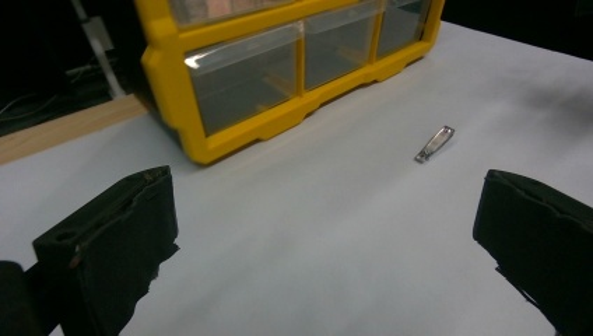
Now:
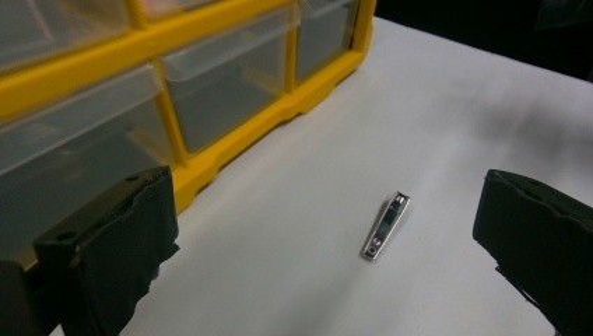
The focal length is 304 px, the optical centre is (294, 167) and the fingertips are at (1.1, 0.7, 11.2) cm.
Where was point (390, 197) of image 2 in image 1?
[439, 130]
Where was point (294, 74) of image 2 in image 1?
[376, 50]
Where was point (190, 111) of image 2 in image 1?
[311, 58]
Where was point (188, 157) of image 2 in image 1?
[303, 91]
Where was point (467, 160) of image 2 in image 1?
[508, 119]
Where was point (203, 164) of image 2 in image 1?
[311, 97]
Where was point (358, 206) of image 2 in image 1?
[415, 135]
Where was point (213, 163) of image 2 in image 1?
[317, 98]
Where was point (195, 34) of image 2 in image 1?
[324, 7]
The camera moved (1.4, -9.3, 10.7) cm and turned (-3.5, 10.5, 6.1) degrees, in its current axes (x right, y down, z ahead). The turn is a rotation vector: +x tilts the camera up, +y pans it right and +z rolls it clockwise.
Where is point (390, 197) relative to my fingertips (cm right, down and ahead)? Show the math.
Match in image 1: (439, 130)
Lens distortion: small
With the camera's turn undone = (439, 130) rotated by (3.5, -10.5, -6.1) degrees = (371, 102)
Shift in y = 102 - 197 = -95 px
Pixels from centre = 102 - 167 = -65 px
Depth = (focal length * move down - pixels from centre * move ahead) / shift = (304 * (-9.3) - (-65) * 10.7) / (-95) = (-2827.2 - (-695.5)) / (-95) = -2131.7 / (-95) = 22.4 cm
Right of the camera = (x - centre x) * depth / focal length = (390 - 294) * 22.4 / 304 = 7.1 cm
Down from the camera = (y - centre y) * depth / focal length = (197 - 167) * 22.4 / 304 = 2.2 cm
From the fingertips = (right, down, depth) - fingertips = (7.1, 2.2, 22.4) - (1.1, 0.7, 11.2) = (6.0, 1.5, 11.2) cm
Would closing now pinch that exact spot? no
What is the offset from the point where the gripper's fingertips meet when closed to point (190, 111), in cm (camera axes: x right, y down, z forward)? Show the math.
Match in image 1: (311, 58)
Lens distortion: small
With the camera's turn undone = (311, 58) rotated by (3.5, -10.5, -6.1) degrees = (242, 37)
Shift in y = 37 - 111 = -74 px
Pixels from centre = 37 - 167 = -130 px
Depth = (focal length * move down - pixels from centre * move ahead) / shift = (304 * (-9.3) - (-130) * 10.7) / (-74) = (-2827.2 - (-1391)) / (-74) = -1436.2 / (-74) = 19.4 cm
Right of the camera = (x - centre x) * depth / focal length = (190 - 294) * 19.4 / 304 = -6.6 cm
Down from the camera = (y - centre y) * depth / focal length = (111 - 167) * 19.4 / 304 = -3.6 cm
From the fingertips = (right, down, depth) - fingertips = (-6.6, -3.6, 19.4) - (1.1, 0.7, 11.2) = (-7.7, -4.3, 8.2) cm
Would closing now pinch that exact spot? no
